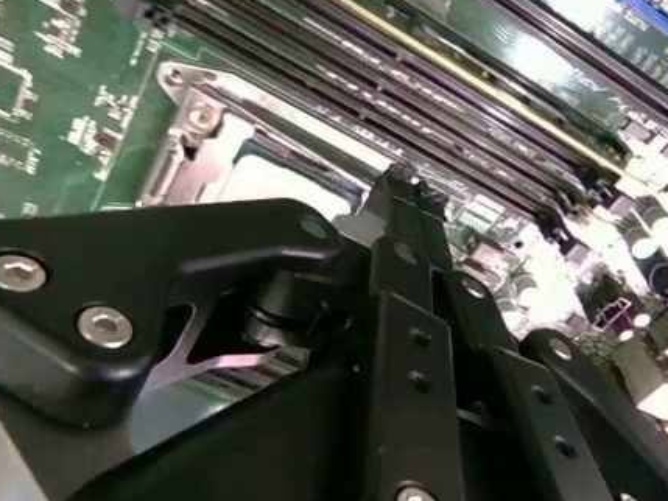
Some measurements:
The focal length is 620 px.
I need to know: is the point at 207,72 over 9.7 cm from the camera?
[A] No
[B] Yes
[B] Yes
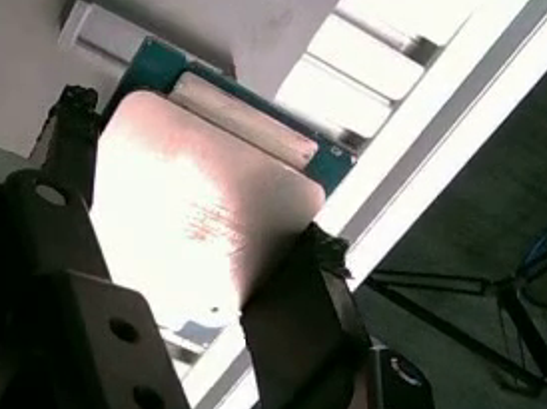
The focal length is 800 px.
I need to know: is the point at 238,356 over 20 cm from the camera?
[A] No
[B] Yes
[B] Yes
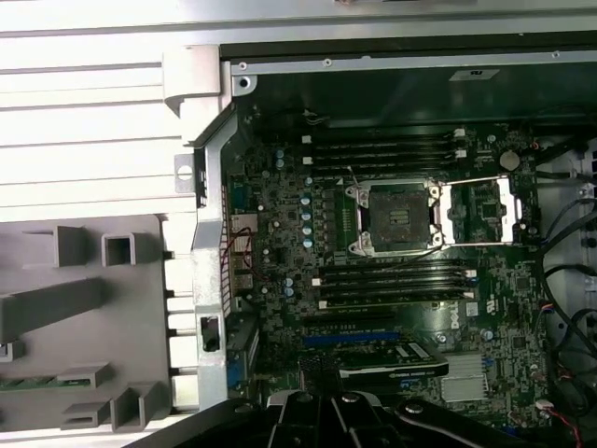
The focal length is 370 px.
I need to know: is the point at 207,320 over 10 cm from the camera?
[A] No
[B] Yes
[B] Yes
